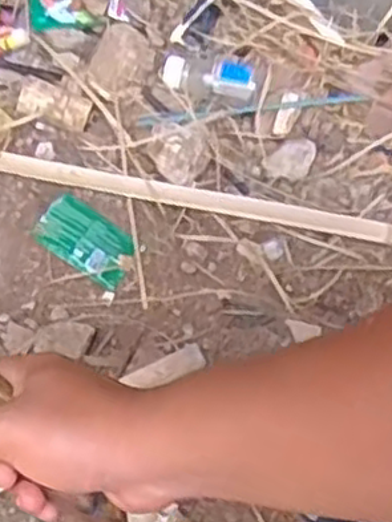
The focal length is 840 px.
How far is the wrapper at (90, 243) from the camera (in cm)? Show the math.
Opposite edges: (40, 217), (124, 274)
Actual span ≈ 9.6 cm
Span in pixels = sqrt((124 - 40)^2 + (274 - 217)^2) = 102 px
Depth = focal length * actual span / span in pixels = 840 * 9.6 / 102 = 79.1 cm
